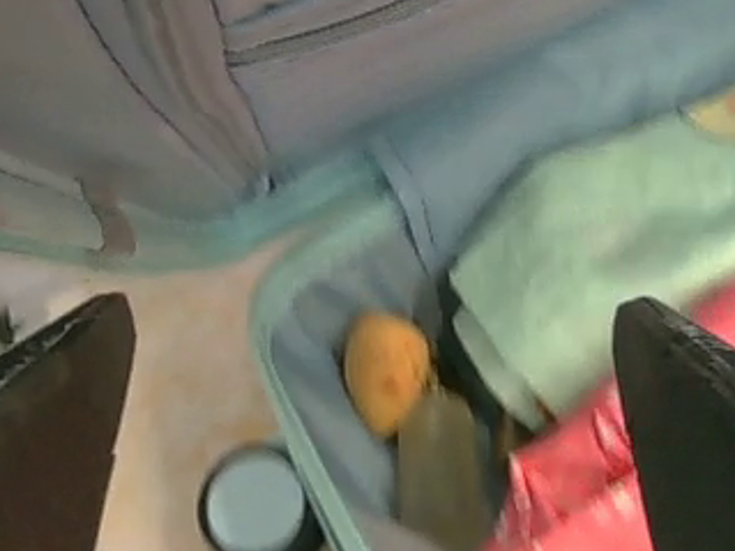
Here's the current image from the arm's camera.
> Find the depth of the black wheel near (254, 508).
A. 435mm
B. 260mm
A
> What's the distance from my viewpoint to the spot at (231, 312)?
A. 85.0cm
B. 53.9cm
B
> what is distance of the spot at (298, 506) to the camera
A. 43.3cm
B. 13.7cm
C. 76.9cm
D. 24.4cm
A
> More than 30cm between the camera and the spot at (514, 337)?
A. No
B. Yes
B
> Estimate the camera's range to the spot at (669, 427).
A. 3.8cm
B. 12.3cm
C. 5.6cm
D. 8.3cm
B
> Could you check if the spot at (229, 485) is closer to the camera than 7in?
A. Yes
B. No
B
